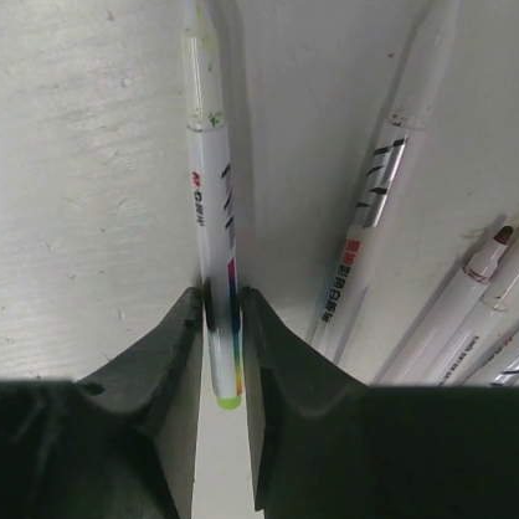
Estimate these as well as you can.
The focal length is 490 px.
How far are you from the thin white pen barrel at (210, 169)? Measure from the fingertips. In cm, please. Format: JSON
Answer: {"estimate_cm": 4.6}
